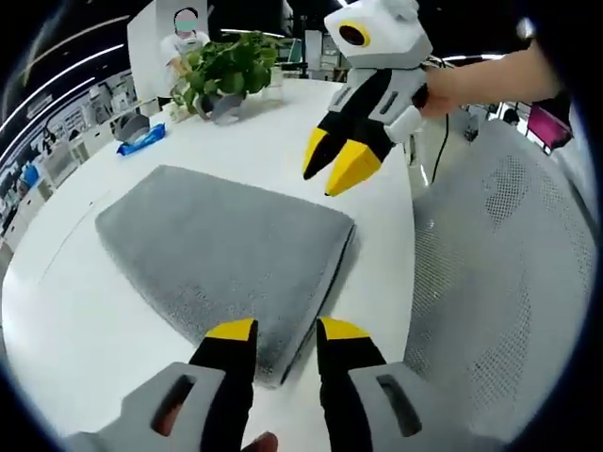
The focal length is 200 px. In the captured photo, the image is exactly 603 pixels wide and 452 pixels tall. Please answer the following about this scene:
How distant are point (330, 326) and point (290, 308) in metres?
0.061

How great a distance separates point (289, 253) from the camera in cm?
19.1

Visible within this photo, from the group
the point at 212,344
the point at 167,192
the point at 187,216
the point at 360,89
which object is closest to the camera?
the point at 212,344

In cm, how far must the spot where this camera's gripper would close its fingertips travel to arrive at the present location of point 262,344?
4.5

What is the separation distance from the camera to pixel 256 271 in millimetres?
180

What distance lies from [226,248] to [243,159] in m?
0.195

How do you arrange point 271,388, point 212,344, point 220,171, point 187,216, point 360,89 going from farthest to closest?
point 220,171
point 187,216
point 360,89
point 271,388
point 212,344

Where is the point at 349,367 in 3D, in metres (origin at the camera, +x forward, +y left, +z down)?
(0.064, -0.021, 0.055)

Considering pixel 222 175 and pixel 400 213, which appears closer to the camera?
pixel 400 213

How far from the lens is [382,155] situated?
0.134 metres

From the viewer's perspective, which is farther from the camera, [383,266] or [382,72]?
[383,266]

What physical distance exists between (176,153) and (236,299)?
384mm

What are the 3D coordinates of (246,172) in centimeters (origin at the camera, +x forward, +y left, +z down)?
(30.0, 7.8, -8.9)

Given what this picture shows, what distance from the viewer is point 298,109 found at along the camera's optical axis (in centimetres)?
56.1

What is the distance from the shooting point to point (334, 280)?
0.586 ft

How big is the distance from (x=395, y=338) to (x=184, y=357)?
0.601 ft

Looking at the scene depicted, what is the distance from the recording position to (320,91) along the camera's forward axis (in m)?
0.855

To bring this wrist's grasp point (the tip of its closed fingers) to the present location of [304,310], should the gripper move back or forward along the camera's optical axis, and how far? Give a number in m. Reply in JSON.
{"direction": "forward", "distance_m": 0.029}

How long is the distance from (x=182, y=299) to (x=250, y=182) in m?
0.188

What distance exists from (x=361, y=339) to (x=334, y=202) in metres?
0.195

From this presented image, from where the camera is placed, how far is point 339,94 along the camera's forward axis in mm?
155

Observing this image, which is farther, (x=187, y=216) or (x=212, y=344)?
(x=187, y=216)

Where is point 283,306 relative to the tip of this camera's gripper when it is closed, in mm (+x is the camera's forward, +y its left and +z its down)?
(32, 8, 13)

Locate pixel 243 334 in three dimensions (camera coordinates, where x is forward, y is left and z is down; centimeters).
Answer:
(8.7, 2.6, 5.2)

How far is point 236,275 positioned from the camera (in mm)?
177

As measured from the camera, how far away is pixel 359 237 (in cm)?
21.6

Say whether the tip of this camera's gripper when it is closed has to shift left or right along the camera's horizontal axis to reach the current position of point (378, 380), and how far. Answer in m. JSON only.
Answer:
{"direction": "right", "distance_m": 0.032}
